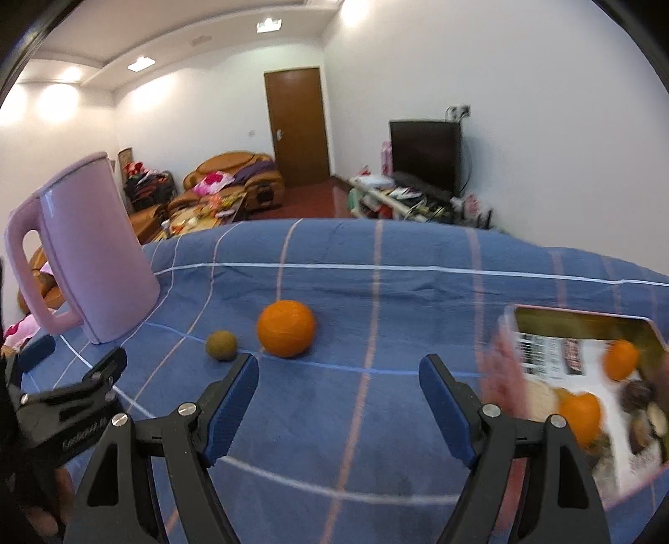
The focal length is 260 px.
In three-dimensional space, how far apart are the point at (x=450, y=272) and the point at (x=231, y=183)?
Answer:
Around 339.1 cm.
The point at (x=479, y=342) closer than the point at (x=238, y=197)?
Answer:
Yes.
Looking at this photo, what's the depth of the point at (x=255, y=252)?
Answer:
Around 25.5 cm.
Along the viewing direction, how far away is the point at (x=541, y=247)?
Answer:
Around 19.2 cm.
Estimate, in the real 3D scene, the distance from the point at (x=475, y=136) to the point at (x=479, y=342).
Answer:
Around 144.4 cm.
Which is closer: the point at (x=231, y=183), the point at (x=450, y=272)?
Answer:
The point at (x=450, y=272).
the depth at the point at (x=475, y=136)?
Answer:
Around 110.5 cm.
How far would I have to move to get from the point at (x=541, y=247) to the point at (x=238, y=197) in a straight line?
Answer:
Around 228.5 cm.
